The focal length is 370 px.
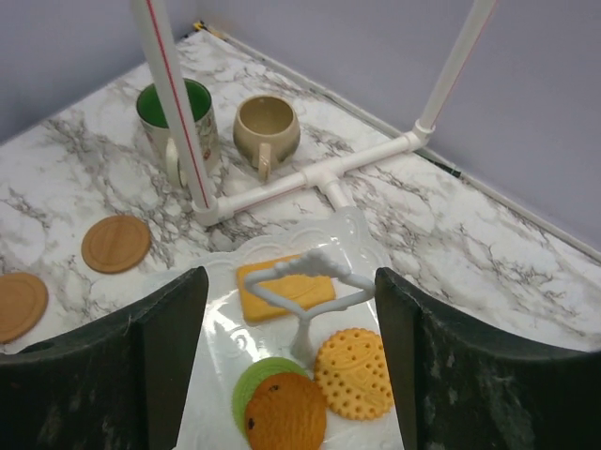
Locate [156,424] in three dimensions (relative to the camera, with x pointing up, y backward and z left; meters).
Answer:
(-0.054, -0.101, 0.041)

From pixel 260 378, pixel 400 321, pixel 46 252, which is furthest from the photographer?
pixel 46 252

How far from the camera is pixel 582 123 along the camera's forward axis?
46.6 centimetres

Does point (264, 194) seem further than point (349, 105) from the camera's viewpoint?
No

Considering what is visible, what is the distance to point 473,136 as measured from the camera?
0.576 m

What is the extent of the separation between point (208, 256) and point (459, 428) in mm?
184

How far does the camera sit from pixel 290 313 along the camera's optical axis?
0.220 m

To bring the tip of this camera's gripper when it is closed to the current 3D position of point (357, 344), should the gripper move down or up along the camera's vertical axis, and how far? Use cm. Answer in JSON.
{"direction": "down", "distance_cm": 4.5}

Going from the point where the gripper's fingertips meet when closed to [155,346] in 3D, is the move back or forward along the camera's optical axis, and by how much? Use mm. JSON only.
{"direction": "back", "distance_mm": 48}

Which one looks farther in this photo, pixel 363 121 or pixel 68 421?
pixel 363 121

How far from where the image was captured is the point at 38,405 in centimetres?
5.7

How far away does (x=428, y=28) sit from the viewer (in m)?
0.510

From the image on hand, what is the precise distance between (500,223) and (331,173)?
27.7 cm

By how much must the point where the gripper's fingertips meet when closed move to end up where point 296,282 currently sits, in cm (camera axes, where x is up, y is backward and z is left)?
(-1.4, -7.6, -0.1)

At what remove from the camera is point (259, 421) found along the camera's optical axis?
0.598 feet

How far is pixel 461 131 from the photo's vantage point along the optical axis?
584 millimetres

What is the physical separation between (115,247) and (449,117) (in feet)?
1.754

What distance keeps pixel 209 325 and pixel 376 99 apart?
1.812 feet

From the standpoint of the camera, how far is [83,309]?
0.462 m

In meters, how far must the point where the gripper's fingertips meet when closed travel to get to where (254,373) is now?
0.080

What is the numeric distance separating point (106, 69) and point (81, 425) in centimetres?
78.8

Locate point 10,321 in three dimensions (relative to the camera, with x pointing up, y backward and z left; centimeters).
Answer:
(-11.4, -44.3, 35.6)

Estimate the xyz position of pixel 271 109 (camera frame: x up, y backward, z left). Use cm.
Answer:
(18.1, -56.0, 4.8)

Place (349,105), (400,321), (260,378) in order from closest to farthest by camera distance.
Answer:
1. (400,321)
2. (260,378)
3. (349,105)

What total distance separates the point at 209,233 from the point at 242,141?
0.467 feet

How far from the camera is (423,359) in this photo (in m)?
0.088

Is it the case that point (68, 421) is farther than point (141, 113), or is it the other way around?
point (141, 113)
